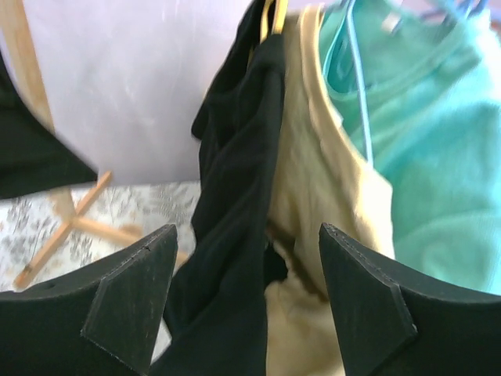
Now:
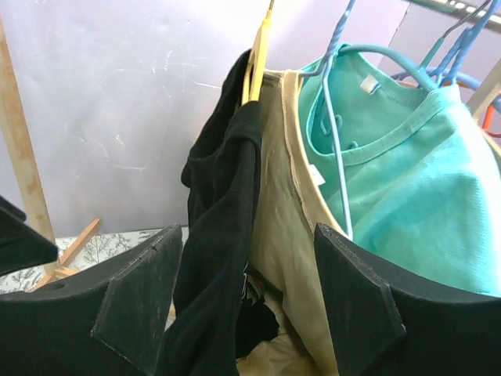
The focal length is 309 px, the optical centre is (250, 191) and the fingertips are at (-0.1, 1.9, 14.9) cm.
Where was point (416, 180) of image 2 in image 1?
[436, 113]
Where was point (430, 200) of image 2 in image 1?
[450, 131]
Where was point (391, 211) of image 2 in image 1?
[409, 146]
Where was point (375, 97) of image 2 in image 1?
[396, 36]
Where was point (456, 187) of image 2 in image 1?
[478, 115]
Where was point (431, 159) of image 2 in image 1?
[454, 91]
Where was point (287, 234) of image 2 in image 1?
[304, 174]
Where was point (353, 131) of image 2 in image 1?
[371, 73]
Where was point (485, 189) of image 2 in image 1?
out of view
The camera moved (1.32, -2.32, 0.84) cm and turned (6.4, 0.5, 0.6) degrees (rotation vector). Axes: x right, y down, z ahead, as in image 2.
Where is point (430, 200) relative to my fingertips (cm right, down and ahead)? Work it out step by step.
In image 1: (450, 131)
Lens distortion: small
Corrected for the turn = (450, 131) rotated by (-6.4, -0.5, -0.6) degrees = (443, 164)
Shift in y = 164 - 200 = -36 px
Pixels from centre = 164 - 191 = -27 px
Depth = (focal length * move down - pixels from centre * move ahead) / shift = (309 * (-2.32) - (-27) * 0.84) / (-36) = (-716.88 - (-22.68)) / (-36) = -694.2 / (-36) = 19.3 cm
Right of the camera = (x - centre x) * depth / focal length = (430 - 250) * 19.3 / 309 = 11.2 cm
Down from the camera = (y - centre y) * depth / focal length = (200 - 191) * 19.3 / 309 = 0.6 cm
Offset = (right, down, depth) - fingertips = (11.2, 0.6, 19.3) - (-0.1, 1.9, 14.9) = (11.3, -1.3, 4.4) cm
Is that point where the fingertips would close? no
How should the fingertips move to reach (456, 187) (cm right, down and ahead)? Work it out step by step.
In image 1: (478, 115)
Lens distortion: small
Corrected for the turn = (478, 115) rotated by (-6.4, -0.5, -0.6) degrees = (469, 149)
Shift in y = 149 - 187 = -38 px
Pixels from centre = 149 - 191 = -42 px
Depth = (focal length * move down - pixels from centre * move ahead) / shift = (309 * (-2.32) - (-42) * 0.84) / (-38) = (-716.88 - (-35.28)) / (-38) = -681.6 / (-38) = 17.9 cm
Right of the camera ~ 12.1 cm
Down from the camera ~ -0.2 cm
Offset = (right, down, depth) - fingertips = (12.1, -0.2, 17.9) - (-0.1, 1.9, 14.9) = (12.2, -2.1, 3.0) cm
Is that point where the fingertips would close? no
